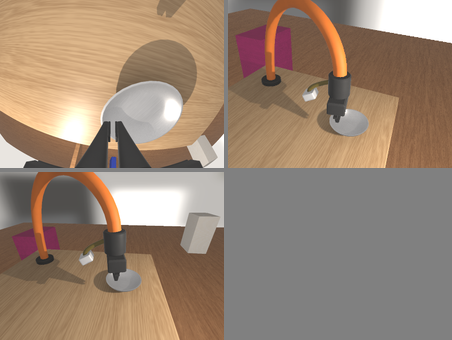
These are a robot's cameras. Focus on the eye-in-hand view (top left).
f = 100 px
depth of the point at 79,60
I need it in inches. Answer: 5.8 inches
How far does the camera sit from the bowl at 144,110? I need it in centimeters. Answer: 18.1 centimeters
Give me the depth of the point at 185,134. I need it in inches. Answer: 9.1 inches
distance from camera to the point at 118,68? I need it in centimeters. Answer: 15.2 centimeters
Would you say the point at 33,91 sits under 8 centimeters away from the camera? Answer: no
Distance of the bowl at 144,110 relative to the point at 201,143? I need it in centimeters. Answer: 270.0 centimeters
